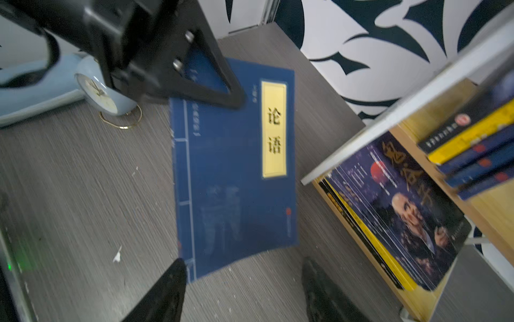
Picture a shutter sliding down over the image from the top. Which gets covered first: the dark purple paperback @ [415, 219] or the navy book @ [233, 146]?
A. the dark purple paperback B. the navy book
=> B. the navy book
Measured horizontally, which is nearer the left border of the photo: the navy book @ [233, 146] or the dark purple paperback @ [415, 219]?
A. the dark purple paperback B. the navy book
=> B. the navy book
In a y-up frame laid over the photo, is the y component of the offset vector from the yellow title label @ [273, 91] toward the dark purple paperback @ [415, 219] positive or negative?
A. negative B. positive
=> A. negative
If the items were listed from top to bottom as they appear in the image, would the yellow title label @ [273, 91] come before the navy book @ [233, 146]?
A. yes B. no
=> A. yes
From the viewpoint of someone looking back toward the camera, is the dark purple paperback @ [415, 219] on their right or left?
A. left B. right
=> A. left
